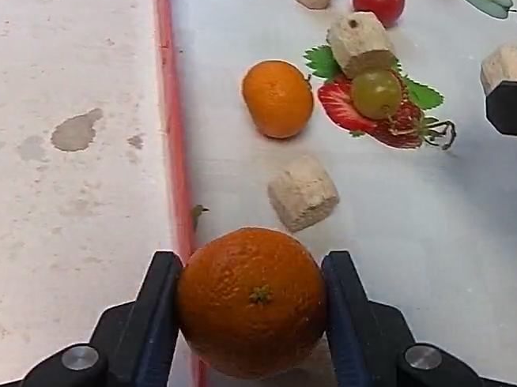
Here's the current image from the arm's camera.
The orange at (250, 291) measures 3 cm across.
